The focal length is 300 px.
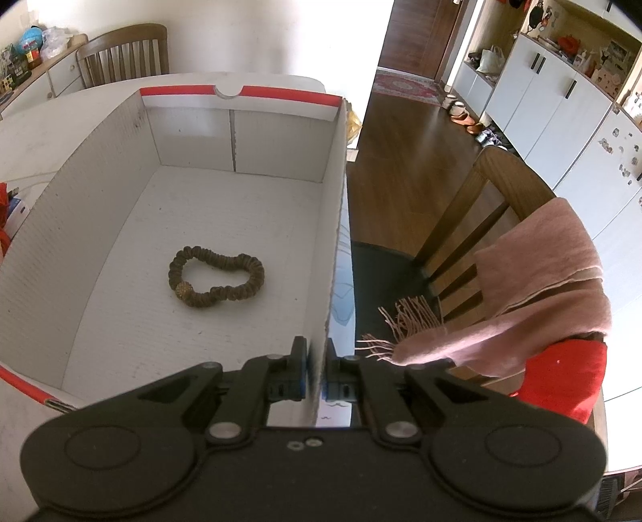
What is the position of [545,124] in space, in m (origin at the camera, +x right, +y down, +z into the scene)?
(1.399, -0.928, 1.268)

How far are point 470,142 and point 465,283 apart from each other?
1858 millimetres

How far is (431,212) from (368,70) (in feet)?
2.43

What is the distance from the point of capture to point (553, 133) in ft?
4.01

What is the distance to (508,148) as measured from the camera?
67.46 inches

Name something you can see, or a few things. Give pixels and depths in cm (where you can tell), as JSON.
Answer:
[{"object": "brown scrunchie", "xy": [216, 276], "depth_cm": 24.5}, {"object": "pink scarf", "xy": [533, 289], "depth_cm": 34.3}, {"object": "white cardboard box", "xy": [335, 224]}]

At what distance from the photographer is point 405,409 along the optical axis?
64mm

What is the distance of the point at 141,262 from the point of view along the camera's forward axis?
0.791 ft

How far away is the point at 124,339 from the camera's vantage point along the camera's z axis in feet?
0.67

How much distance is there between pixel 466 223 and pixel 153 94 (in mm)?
1469

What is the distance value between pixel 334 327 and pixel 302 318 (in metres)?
0.03

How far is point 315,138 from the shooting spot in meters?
0.26

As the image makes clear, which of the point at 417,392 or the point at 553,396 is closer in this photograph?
the point at 417,392

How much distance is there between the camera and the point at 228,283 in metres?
0.24

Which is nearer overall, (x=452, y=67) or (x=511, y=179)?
(x=511, y=179)

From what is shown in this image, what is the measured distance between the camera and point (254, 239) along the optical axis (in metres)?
0.27

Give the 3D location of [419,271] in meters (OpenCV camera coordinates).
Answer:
(0.230, -0.011, 0.653)

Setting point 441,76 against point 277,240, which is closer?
point 277,240
